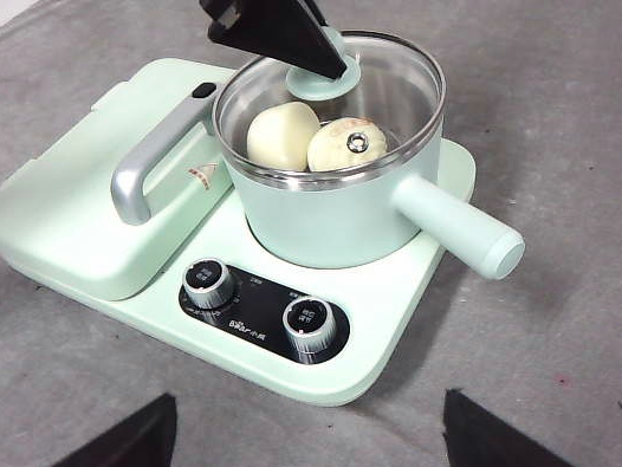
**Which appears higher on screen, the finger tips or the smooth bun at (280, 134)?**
the smooth bun at (280, 134)

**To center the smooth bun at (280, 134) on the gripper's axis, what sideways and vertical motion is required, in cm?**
left 1.9, up 3.3

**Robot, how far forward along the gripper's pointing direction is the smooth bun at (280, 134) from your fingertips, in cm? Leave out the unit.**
28.9

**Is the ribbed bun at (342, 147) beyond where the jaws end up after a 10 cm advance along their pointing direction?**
yes

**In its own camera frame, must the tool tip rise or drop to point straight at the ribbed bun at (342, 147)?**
up

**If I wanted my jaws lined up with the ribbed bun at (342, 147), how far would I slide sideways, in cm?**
right 2.2

